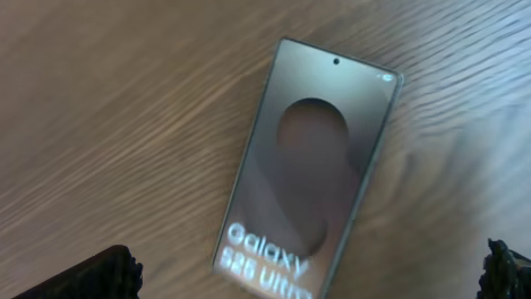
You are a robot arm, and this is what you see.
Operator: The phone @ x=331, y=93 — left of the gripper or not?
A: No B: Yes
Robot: A
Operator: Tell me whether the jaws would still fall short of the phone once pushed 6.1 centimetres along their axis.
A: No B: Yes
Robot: B
